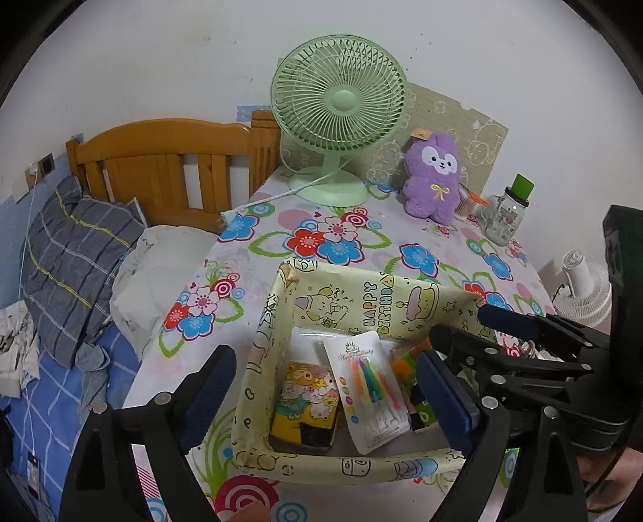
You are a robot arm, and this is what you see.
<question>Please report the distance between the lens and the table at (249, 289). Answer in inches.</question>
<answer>The range from the camera to the table at (249, 289) is 11.7 in.</answer>
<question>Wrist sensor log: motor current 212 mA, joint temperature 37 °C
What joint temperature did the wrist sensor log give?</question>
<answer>37 °C</answer>
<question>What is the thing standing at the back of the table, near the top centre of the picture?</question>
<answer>A pale green electric fan</answer>
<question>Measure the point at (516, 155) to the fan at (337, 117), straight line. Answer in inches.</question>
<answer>A string stretched from the point at (516, 155) to the fan at (337, 117) would measure 21.1 in.</answer>
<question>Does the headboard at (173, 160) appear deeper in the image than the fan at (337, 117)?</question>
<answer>yes</answer>
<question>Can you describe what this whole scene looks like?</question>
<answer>A table with a colourful floral cover stands beside a bed with a wooden headboard. Various household items are set out on the table, including a patterned bin with packets inside. Black gripper jaws reach in from the bottom and right of the view.</answer>
